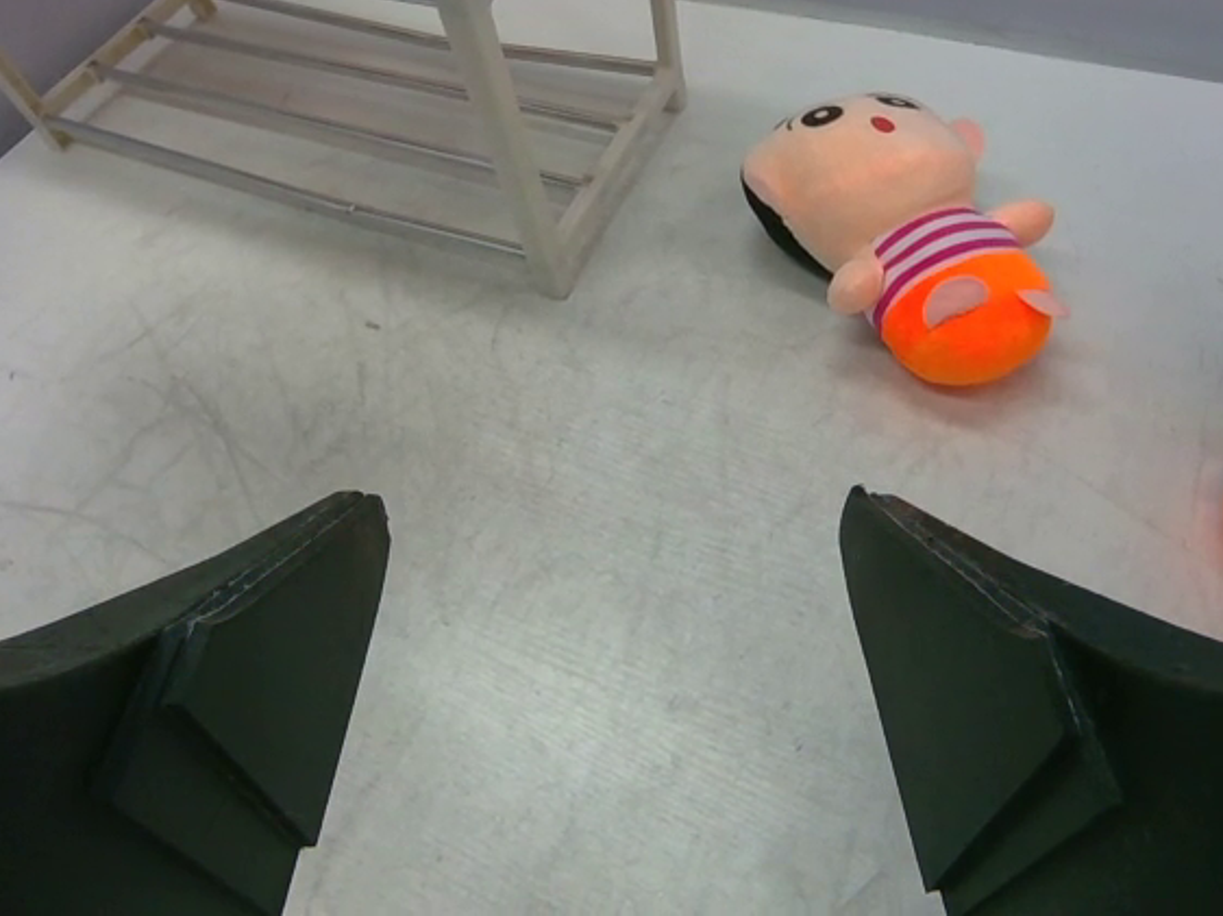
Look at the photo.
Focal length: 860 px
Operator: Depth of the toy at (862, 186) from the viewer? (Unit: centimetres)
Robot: ~41.0 cm
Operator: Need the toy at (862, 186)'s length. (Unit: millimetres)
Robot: ~162 mm
